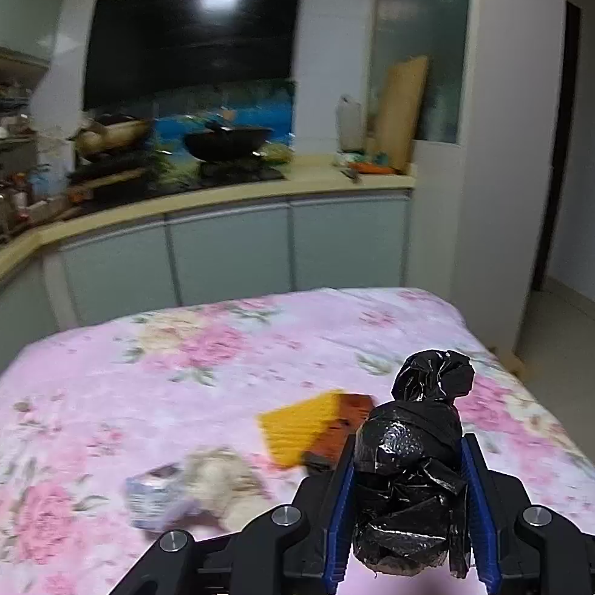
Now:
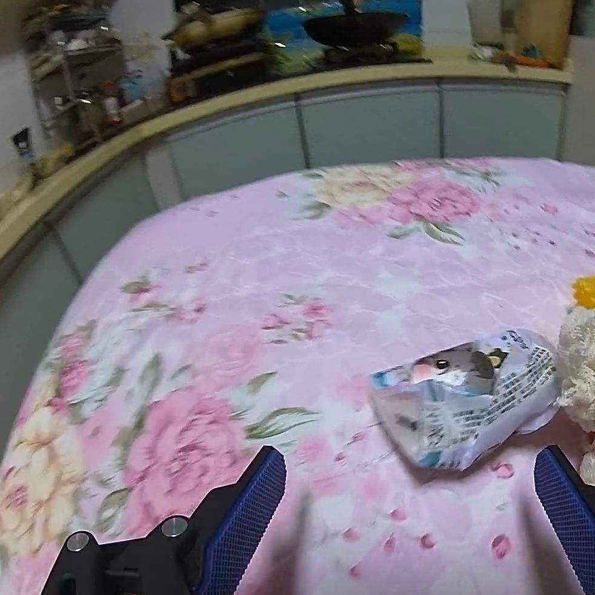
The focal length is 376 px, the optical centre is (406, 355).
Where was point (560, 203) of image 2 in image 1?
[308, 338]
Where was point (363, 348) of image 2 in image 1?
[134, 462]
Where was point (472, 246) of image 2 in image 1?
[220, 387]
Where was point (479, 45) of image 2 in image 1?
[343, 151]
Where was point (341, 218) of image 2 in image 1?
[147, 363]
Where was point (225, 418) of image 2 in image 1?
[64, 499]
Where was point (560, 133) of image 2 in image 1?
[405, 235]
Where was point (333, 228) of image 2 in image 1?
[139, 372]
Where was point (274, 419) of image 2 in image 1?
[87, 501]
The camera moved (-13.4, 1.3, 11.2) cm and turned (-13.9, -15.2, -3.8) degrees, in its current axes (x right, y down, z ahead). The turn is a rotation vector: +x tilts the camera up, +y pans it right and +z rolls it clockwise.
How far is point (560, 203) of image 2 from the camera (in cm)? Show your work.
Match in image 1: (308, 338)
Lens distortion: too large to triangulate
Estimated depth: about 30.0 cm
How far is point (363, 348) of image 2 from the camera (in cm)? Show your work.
Match in image 1: (134, 462)
Lens distortion: too large to triangulate
Estimated depth: about 19.5 cm
